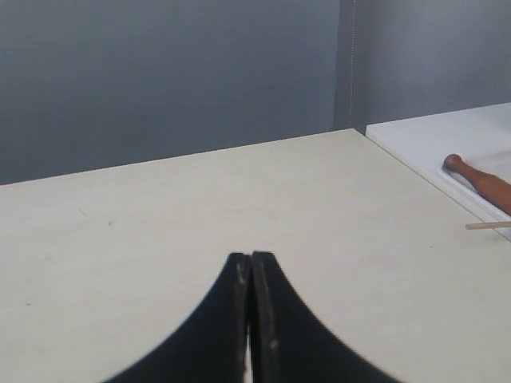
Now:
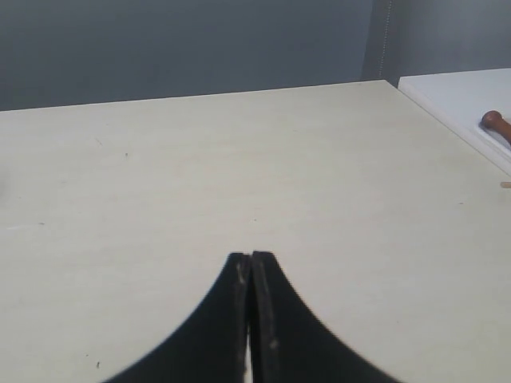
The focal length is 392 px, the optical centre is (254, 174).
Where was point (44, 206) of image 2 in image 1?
[30, 283]
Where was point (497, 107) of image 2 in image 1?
[456, 151]
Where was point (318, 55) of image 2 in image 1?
[290, 109]
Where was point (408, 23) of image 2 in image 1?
[370, 74]
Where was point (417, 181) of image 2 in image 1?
[390, 227]
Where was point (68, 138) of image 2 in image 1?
[52, 211]
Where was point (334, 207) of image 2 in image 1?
[314, 259]
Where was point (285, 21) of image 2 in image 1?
[257, 81]
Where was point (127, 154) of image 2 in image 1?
[111, 222]
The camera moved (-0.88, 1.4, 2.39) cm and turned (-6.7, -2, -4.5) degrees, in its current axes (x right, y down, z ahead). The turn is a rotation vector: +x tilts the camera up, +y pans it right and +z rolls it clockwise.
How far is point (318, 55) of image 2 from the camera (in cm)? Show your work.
Match in image 1: (290, 109)
Lens distortion: small
With the camera's turn undone = (290, 109) rotated by (6.7, 2, 4.5) degrees = (312, 64)
Disparity in y = 64 - 55 = 9 px, too small to triangulate
Estimated depth ≈ 97.1 cm
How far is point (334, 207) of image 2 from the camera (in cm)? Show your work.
Match in image 1: (314, 259)
Lens distortion: small
With the camera's turn undone = (314, 259) rotated by (6.7, 2, 4.5) degrees = (322, 217)
Disparity in x = 322 - 334 = -12 px
Pixels from centre = 322 - 254 = 68 px
Depth = (focal length · move right - pixels from centre · move ahead) / disparity = (392 · (-0.88) - 68 · 2.39) / (-12) = (-344.96 - 162.52) / (-12) = -507.48 / (-12) = 42.3 cm
